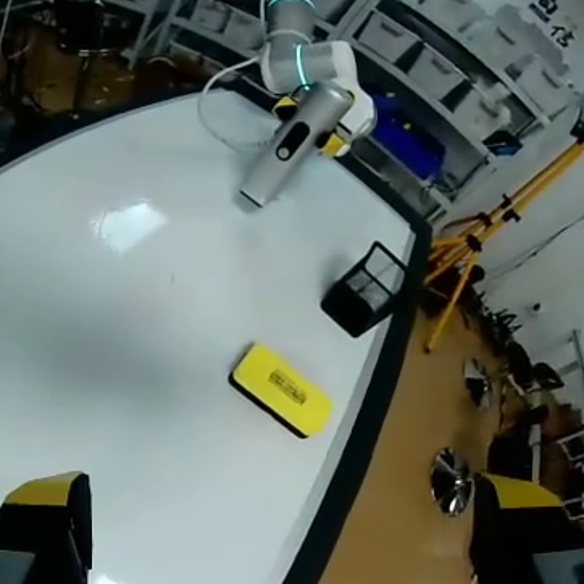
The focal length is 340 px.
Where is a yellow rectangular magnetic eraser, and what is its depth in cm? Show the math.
Location: (262, 375)
Endpoints: (242, 360), (324, 425)
Apparent size = sqrt((324 - 242)^2 + (425 - 360)^2) = 105 px
Real size ≈ 11.0 cm
Depth = focal length * real size / apparent size = 340 * 11.0 / 105 = 35.6 cm
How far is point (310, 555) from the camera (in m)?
0.299
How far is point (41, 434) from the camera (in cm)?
23.4
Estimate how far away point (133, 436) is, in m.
0.277
